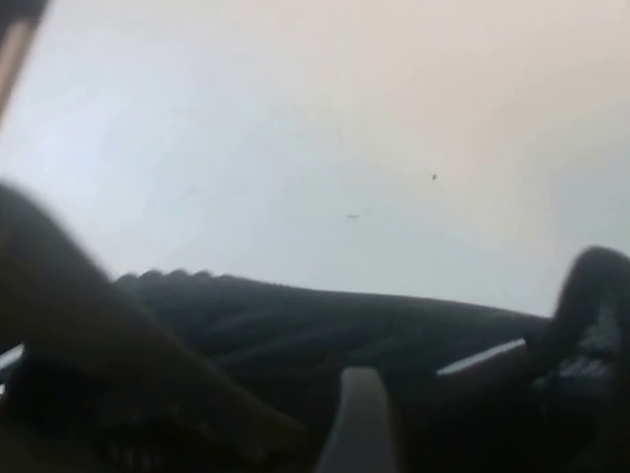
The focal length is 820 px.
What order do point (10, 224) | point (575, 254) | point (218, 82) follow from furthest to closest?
point (218, 82), point (575, 254), point (10, 224)

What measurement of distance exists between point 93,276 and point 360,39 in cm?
42.4

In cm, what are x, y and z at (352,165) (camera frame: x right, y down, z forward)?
(2.2, -4.3, 49.8)

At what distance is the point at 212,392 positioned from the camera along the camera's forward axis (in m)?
0.142

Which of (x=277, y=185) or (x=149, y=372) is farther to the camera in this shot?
(x=277, y=185)

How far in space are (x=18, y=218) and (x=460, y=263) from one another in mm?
345

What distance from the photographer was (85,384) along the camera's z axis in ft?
0.440

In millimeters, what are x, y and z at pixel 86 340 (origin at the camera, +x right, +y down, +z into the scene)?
(-37, 17, 133)

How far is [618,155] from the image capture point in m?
0.455

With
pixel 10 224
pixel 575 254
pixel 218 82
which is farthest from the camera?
pixel 218 82

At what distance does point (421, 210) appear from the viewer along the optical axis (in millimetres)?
473

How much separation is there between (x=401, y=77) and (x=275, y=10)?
0.357 feet

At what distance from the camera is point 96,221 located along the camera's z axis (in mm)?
531

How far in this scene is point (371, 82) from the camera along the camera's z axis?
0.519 meters

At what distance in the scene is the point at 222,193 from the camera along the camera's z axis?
51.3 centimetres

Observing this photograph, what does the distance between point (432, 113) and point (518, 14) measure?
7.9cm

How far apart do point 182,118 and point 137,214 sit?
0.240ft

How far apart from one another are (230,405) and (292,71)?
41.8cm

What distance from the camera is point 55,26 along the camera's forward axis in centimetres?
61.5

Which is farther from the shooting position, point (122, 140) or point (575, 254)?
point (122, 140)

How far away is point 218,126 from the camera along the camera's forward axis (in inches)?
21.12

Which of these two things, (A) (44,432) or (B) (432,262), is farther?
(B) (432,262)

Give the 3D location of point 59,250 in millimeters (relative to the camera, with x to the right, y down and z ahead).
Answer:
(-42, 2, 134)
